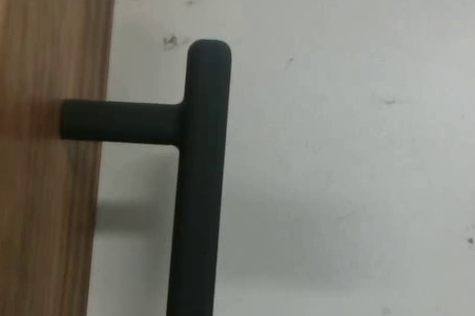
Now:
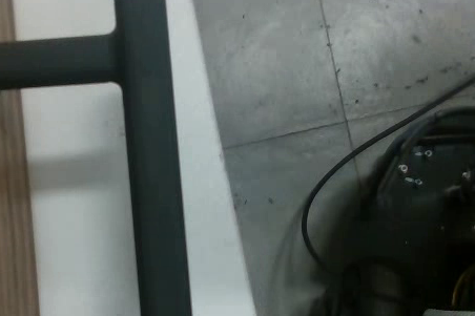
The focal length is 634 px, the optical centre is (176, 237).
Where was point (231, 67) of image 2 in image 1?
out of view
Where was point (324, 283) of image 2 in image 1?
out of view
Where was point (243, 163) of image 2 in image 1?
out of view
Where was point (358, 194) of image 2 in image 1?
out of view
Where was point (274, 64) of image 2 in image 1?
out of view
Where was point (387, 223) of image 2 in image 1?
out of view
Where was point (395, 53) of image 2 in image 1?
out of view
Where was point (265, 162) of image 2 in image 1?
out of view
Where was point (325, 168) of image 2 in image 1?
out of view
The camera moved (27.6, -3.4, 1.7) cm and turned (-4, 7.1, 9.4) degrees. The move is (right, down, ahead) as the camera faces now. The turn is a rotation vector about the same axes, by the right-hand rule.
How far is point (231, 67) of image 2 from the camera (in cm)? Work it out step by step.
Same point in image 1: out of view, so can't triangulate
Depth ~ 84.6 cm
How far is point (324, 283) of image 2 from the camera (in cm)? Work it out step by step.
Same point in image 1: out of view, so can't triangulate
Depth ~ 83.6 cm
